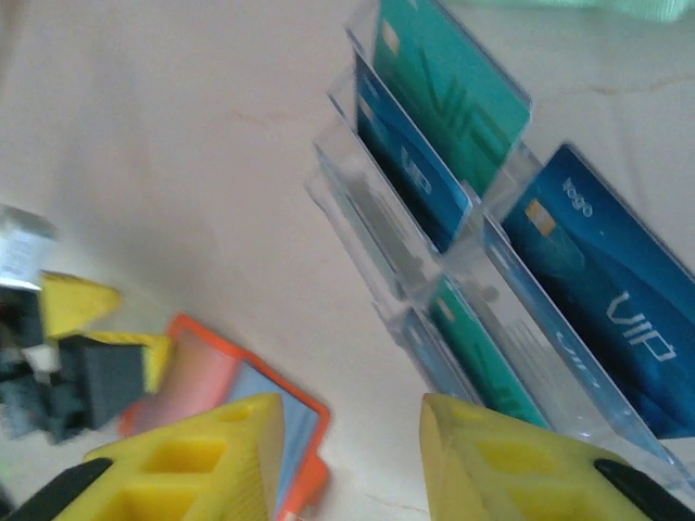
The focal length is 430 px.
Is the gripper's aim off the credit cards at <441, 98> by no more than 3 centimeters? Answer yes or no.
No.
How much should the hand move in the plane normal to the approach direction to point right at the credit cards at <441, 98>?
It's 3.4 centimeters right and 5.5 centimeters up.
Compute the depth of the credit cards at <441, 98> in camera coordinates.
Estimated at 16.1 centimeters.
